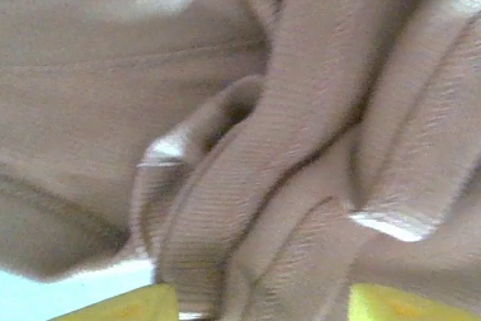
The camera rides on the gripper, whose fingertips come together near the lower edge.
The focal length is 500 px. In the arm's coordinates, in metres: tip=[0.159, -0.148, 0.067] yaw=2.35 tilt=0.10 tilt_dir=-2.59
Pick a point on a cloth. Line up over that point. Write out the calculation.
Cloth: at (287, 60)
Going straight down, the gripper lands at: (260, 242)
Error right in the picture ≈ 0.006 m
Error up in the picture ≈ 0.040 m
Picture right, in the arm's axes = (cos(yaw), sin(yaw)) = (cos(2.35), sin(2.35)) = (-0.703, 0.711)
Picture up, in the arm's axes = (-sin(yaw), cos(yaw)) = (-0.711, -0.703)
Move = error right × picture right + error up × picture up = 0.006 × (-0.703, 0.711) + 0.040 × (-0.711, -0.703) = (-0.033, -0.024) m
Target = tip + move = (0.159, -0.148) + (-0.033, -0.024) = (0.126, -0.172) m
Distance to move = √((-0.033)² + (-0.024)²) = 0.041 m
Already lined up (within 0.02 m)? 0.041 ≥ 0.02, so no
